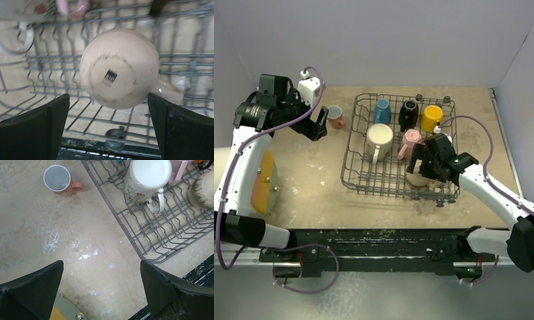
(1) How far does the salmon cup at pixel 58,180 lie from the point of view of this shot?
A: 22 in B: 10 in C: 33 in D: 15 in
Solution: D
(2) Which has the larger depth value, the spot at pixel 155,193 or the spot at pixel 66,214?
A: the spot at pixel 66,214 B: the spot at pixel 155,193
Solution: A
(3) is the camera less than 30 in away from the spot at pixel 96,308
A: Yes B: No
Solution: A
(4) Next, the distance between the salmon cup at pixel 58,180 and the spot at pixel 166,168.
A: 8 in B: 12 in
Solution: B
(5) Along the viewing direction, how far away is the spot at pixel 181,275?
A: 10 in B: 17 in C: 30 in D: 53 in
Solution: B
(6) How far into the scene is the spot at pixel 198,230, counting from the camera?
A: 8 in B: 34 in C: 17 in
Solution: C
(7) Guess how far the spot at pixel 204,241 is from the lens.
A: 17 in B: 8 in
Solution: A
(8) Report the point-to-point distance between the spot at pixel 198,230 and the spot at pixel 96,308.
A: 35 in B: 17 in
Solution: B
